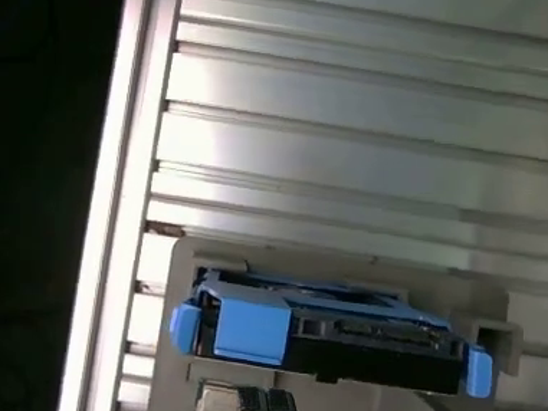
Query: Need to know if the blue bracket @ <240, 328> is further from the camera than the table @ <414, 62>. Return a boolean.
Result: false
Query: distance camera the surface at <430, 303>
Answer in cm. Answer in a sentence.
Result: The surface at <430, 303> has a depth from the camera of 37.3 cm.
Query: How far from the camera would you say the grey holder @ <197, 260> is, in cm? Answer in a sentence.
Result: The grey holder @ <197, 260> sits 34.8 cm from the camera.
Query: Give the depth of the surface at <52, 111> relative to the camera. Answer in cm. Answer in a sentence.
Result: The distance between the lens and the surface at <52, 111> is 116.3 cm.
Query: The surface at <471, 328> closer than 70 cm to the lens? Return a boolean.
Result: true
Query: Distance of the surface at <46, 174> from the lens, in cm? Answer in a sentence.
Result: Measured from the camera, the surface at <46, 174> is 116.1 cm away.
